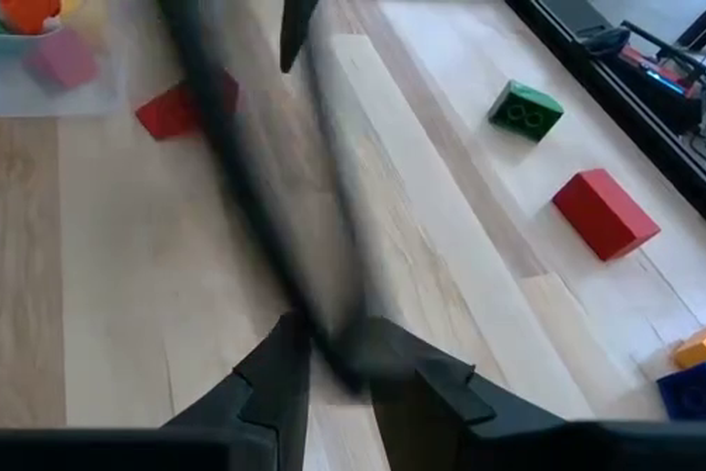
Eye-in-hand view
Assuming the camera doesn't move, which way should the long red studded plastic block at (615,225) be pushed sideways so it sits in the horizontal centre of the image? left
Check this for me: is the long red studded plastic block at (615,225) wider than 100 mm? No.
